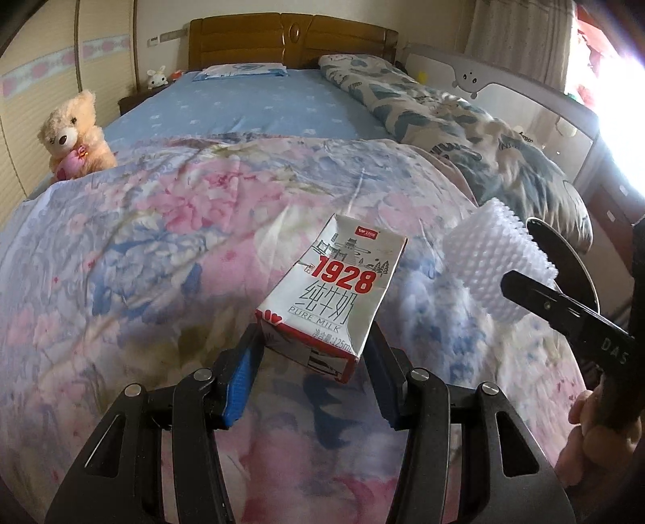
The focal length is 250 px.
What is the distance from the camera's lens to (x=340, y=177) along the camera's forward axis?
0.287 metres

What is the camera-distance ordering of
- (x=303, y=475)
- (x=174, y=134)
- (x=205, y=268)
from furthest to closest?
(x=174, y=134) → (x=205, y=268) → (x=303, y=475)

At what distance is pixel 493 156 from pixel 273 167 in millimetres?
462

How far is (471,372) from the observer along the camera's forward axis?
14.0 cm

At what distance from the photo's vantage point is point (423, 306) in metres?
0.176

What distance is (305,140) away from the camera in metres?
0.353

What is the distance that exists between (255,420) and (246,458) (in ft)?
0.079

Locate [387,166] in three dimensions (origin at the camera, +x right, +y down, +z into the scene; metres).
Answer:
(0.109, -0.139, 0.321)

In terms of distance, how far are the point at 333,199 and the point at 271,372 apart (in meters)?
0.183

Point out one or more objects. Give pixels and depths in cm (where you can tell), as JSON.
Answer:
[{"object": "blue sheet", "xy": [258, 109], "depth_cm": 72.3}, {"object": "teddy bear", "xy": [75, 135]}, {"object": "leaf-print duvet", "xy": [464, 117], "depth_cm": 61.1}, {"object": "floral quilt", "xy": [161, 262], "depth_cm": 18.4}]

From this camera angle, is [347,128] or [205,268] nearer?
[205,268]

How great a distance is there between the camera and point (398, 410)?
63mm

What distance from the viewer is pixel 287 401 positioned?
127 millimetres

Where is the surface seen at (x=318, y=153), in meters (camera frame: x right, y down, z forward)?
(0.011, -0.156, 0.325)

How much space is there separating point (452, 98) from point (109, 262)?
1.326 m

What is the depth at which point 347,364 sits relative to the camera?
0.092 metres

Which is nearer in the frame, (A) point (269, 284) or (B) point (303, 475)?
(B) point (303, 475)

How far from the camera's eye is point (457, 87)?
1.016 metres
